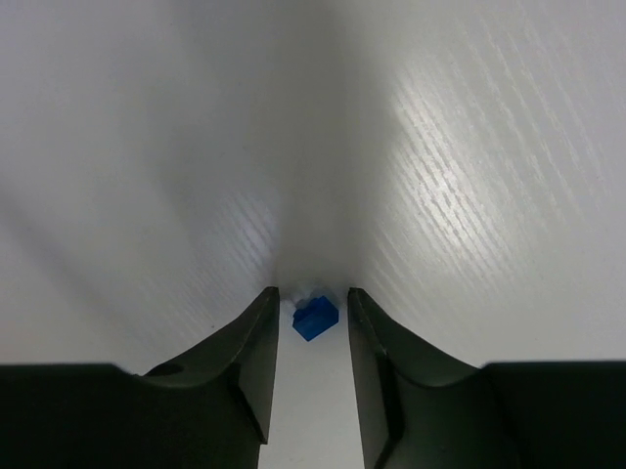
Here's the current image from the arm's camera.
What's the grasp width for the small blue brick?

1.1cm

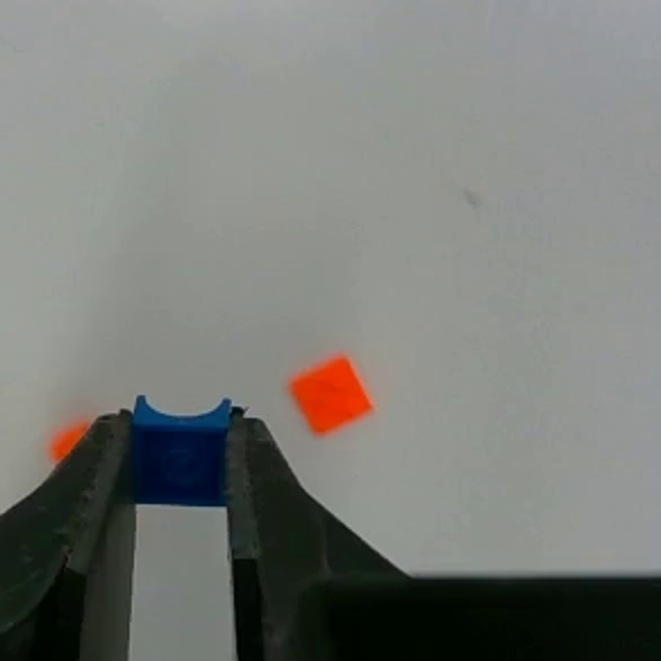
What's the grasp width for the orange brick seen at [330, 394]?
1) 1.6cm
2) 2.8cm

1

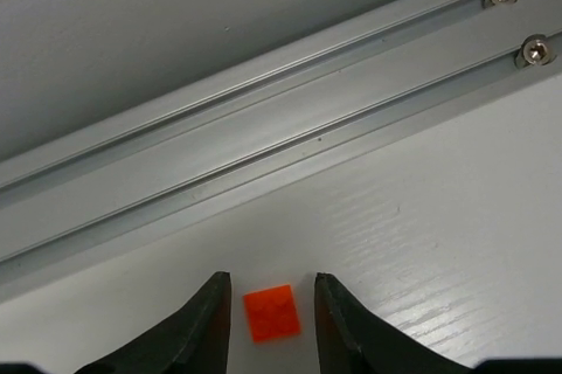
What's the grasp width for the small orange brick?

1.6cm

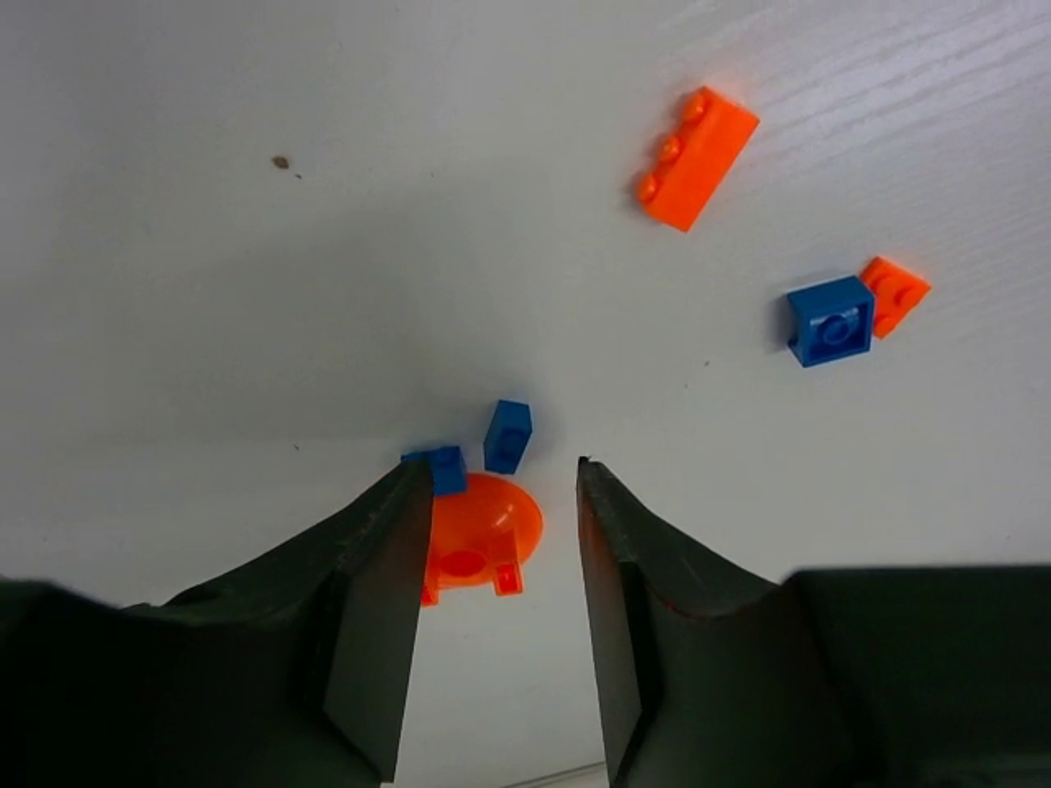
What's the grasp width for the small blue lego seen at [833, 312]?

1.7cm

